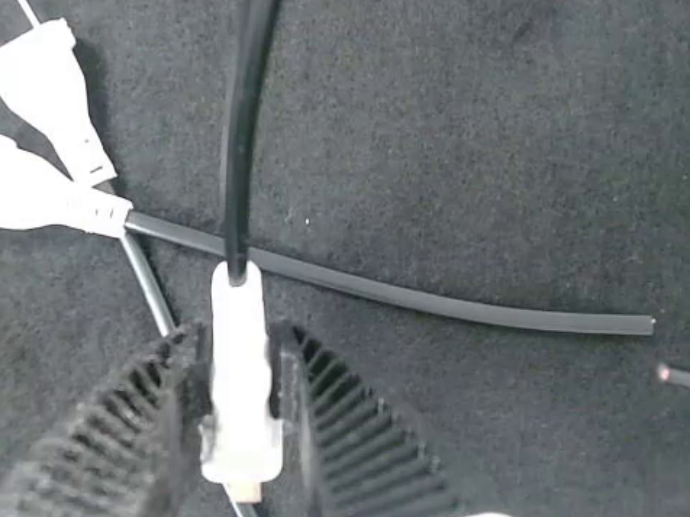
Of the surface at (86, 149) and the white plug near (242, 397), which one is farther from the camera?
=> the surface at (86, 149)
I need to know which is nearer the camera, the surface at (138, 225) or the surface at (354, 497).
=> the surface at (354, 497)
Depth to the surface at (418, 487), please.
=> approx. 0.089 m
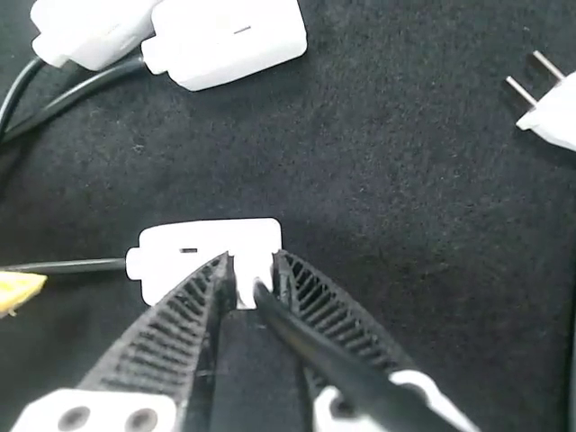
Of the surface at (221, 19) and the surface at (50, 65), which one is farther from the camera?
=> the surface at (50, 65)
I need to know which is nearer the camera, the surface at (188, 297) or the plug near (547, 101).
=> the surface at (188, 297)
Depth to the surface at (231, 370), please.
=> approx. 0.160 m
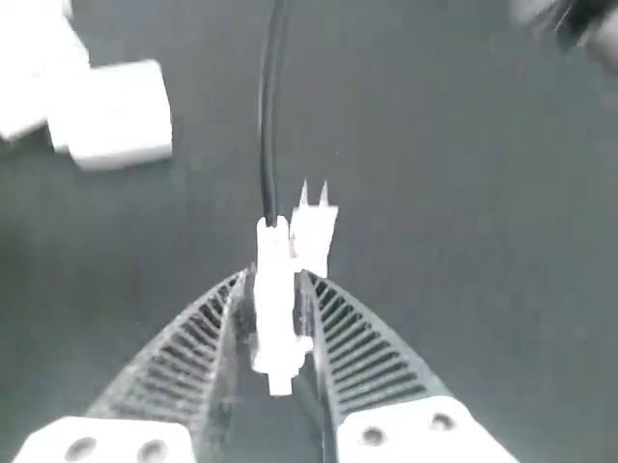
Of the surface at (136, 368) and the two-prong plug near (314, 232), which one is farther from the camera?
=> the two-prong plug near (314, 232)
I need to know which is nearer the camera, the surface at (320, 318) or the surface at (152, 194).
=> the surface at (320, 318)
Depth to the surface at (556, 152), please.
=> approx. 0.321 m
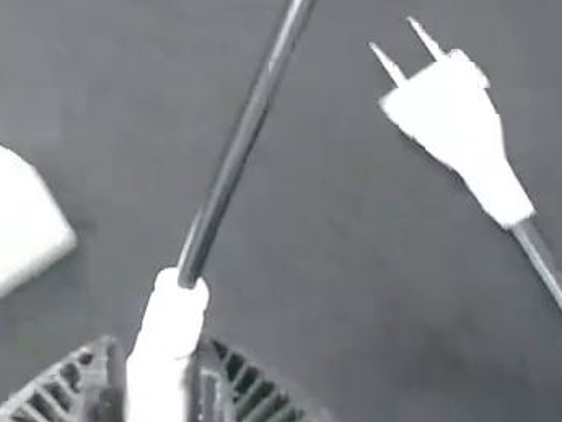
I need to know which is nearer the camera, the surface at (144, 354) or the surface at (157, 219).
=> the surface at (144, 354)
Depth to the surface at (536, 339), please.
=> approx. 0.196 m
